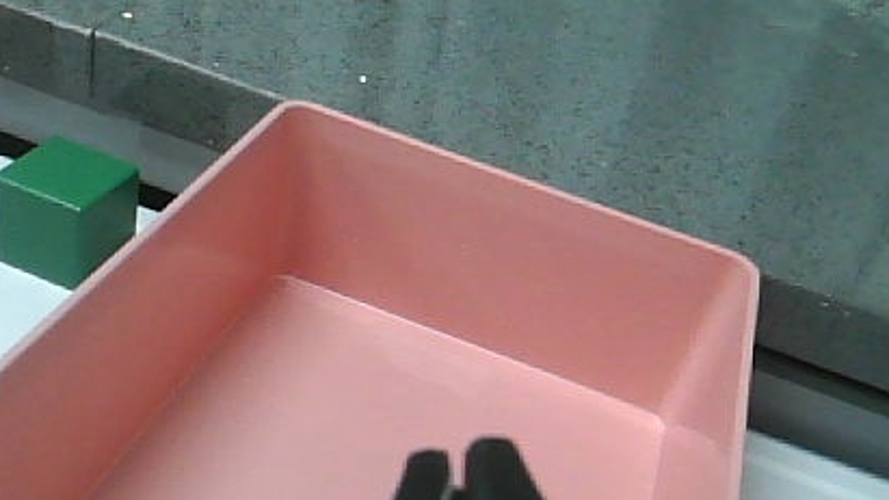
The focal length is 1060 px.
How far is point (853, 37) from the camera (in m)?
0.830
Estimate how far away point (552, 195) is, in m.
0.497
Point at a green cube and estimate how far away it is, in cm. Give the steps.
Pixel: (63, 204)
Edge pixels: (36, 273), (85, 148)
Span in pixels = √((85 − 36)² + (273 − 148)²) = 134 px
True span ≈ 6.6 cm
Distance from the camera = focal length × true span / span in pixels = 1060 × 6.6 / 134 = 52.2 cm
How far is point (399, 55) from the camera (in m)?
0.606
